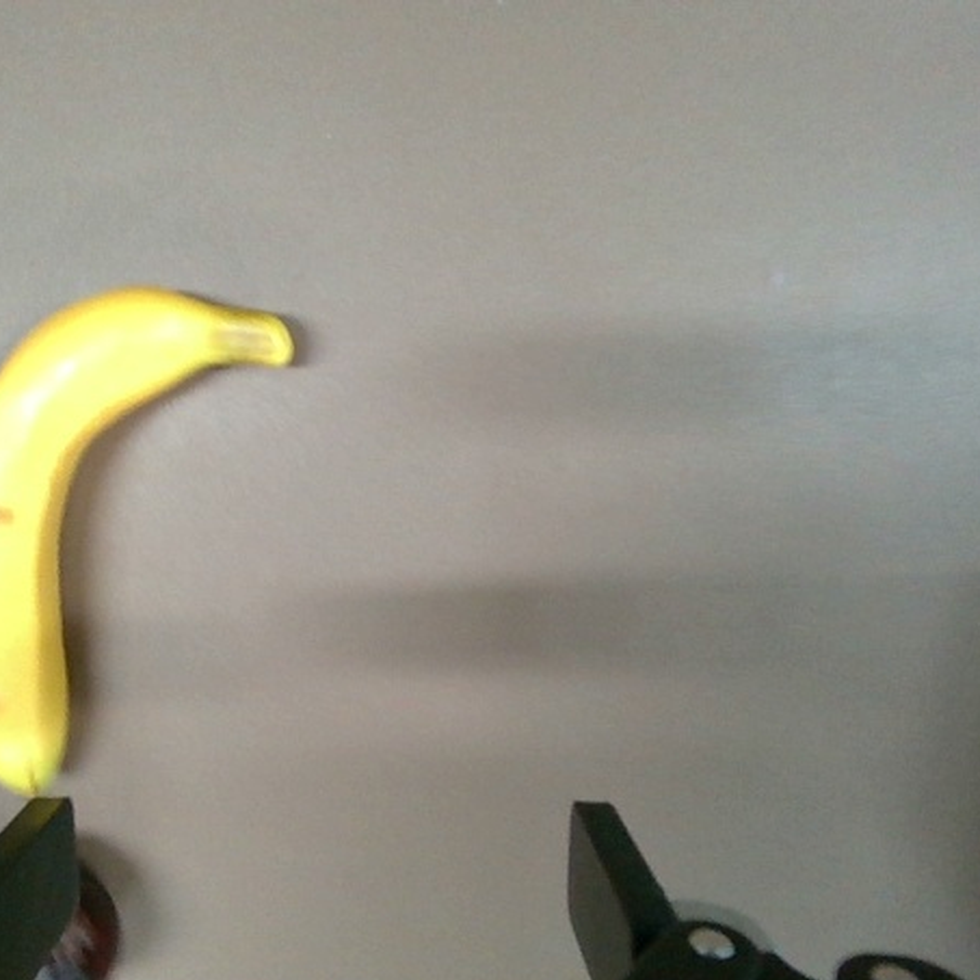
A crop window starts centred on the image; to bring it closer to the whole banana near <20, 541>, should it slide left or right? left
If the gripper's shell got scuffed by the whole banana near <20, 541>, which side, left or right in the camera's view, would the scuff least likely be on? right
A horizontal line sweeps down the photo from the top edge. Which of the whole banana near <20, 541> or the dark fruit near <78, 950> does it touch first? the whole banana
